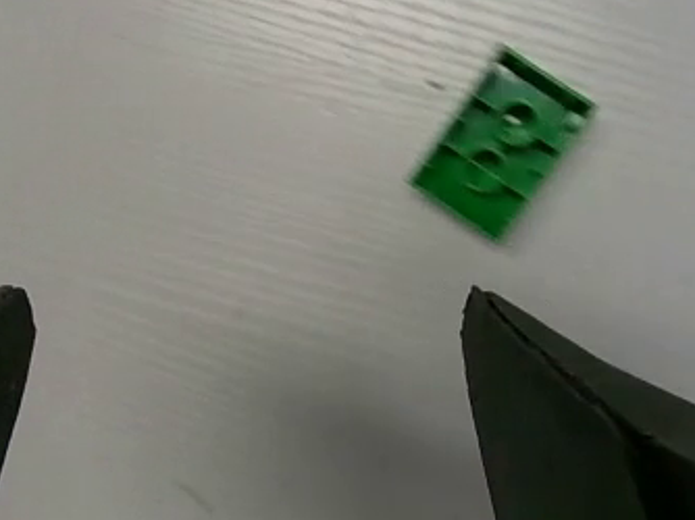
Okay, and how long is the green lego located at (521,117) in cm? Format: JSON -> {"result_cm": 5.0}
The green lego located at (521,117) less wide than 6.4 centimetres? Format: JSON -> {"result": true}
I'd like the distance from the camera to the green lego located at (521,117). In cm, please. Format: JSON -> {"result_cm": 24.8}
